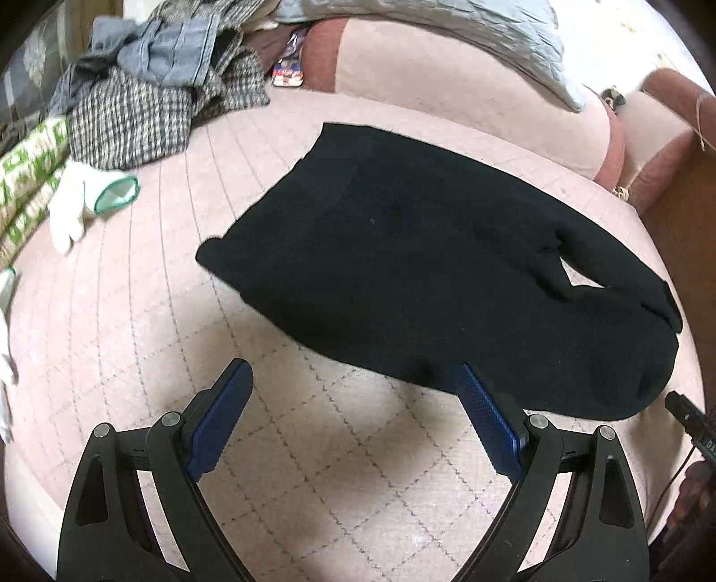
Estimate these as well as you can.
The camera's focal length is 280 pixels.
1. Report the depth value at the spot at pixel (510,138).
Around 0.427 m.
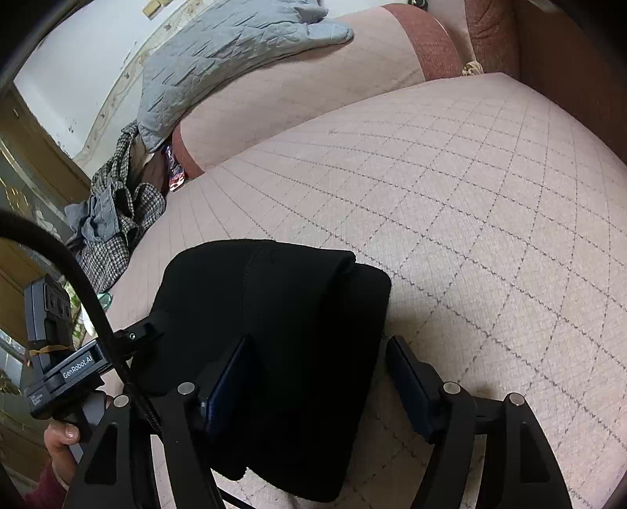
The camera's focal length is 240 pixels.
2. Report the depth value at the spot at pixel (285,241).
Around 0.209 m.
